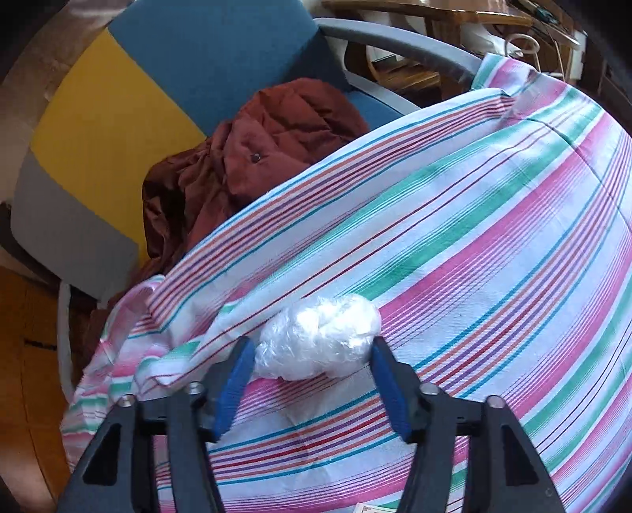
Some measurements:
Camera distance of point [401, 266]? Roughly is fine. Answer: about 13 cm
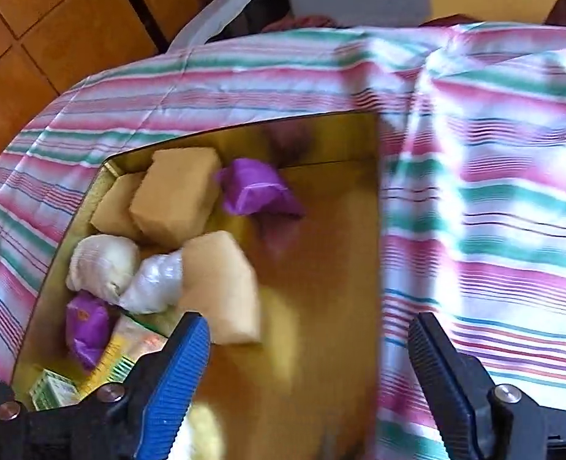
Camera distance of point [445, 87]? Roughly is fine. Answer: about 31 cm
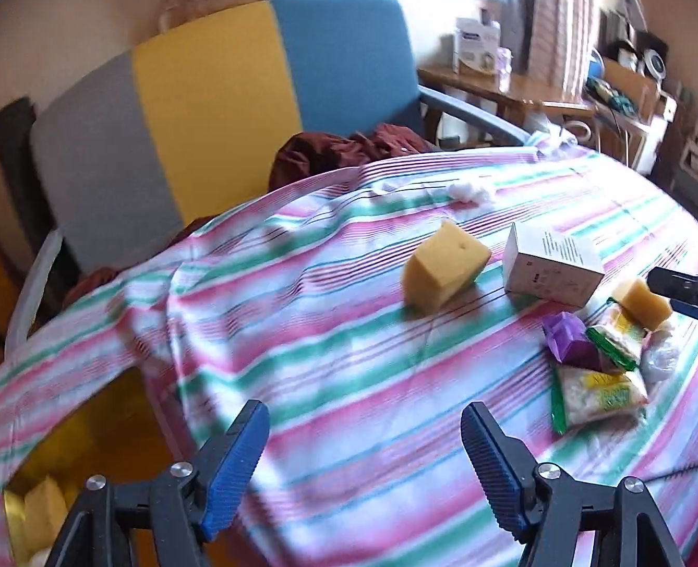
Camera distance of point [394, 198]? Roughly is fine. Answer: about 38 cm
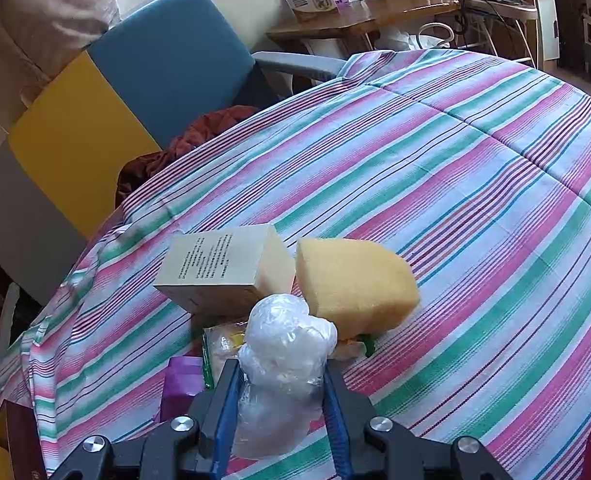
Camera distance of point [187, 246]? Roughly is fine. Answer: about 23 cm
